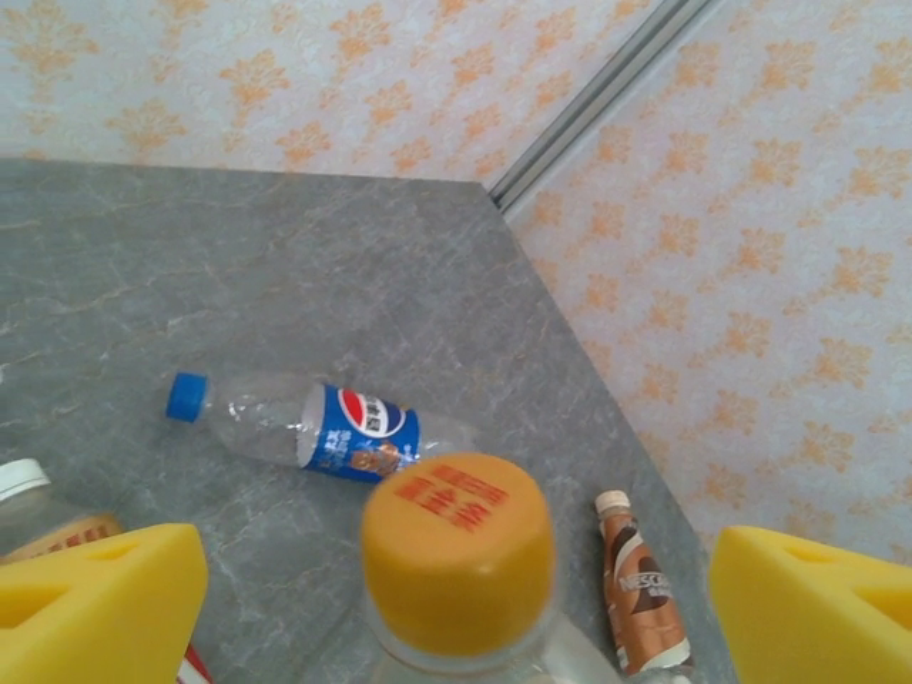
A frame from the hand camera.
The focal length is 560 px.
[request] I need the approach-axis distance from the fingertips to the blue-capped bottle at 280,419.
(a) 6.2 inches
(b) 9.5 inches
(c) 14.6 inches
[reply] b
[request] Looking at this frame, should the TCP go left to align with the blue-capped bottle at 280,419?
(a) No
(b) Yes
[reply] b
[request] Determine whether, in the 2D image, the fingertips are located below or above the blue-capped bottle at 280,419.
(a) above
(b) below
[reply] b
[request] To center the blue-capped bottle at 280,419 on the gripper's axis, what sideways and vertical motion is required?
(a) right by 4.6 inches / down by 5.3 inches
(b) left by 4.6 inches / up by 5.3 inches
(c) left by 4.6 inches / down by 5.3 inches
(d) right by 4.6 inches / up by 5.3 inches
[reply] c
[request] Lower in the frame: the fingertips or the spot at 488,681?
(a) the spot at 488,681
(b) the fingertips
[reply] a
